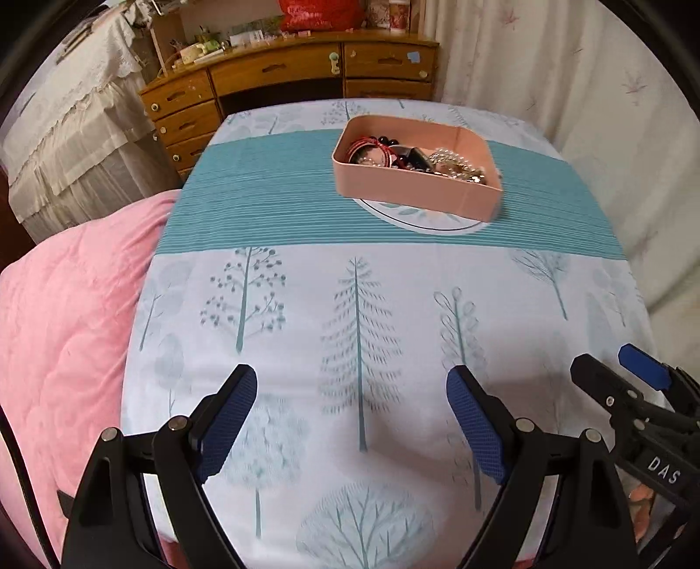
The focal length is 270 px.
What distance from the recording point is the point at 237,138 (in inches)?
14.35

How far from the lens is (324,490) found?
0.524ft

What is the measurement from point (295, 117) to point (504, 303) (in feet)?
1.402

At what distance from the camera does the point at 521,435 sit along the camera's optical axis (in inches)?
2.51

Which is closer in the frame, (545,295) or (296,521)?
(296,521)

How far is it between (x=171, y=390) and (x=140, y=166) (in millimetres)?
1222

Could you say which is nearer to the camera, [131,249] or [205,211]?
[205,211]

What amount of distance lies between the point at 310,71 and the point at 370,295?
95.3cm

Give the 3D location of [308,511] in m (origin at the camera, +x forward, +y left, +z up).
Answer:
(0.151, 0.030, -0.159)

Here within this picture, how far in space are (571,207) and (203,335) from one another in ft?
1.639

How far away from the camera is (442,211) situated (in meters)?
0.270

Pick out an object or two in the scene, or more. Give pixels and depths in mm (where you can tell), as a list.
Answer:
- pink tray [416,193]: 257 mm
- pink quilt [66,333]
- wooden desk [285,79]: 726 mm

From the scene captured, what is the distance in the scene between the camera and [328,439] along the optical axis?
17.8cm

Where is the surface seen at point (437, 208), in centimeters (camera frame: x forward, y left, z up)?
(26.8, -9.6, 9.5)

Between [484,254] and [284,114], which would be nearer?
[484,254]

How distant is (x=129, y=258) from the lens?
0.419m

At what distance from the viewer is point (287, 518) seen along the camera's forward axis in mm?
149

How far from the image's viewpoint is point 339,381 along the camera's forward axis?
0.647 feet
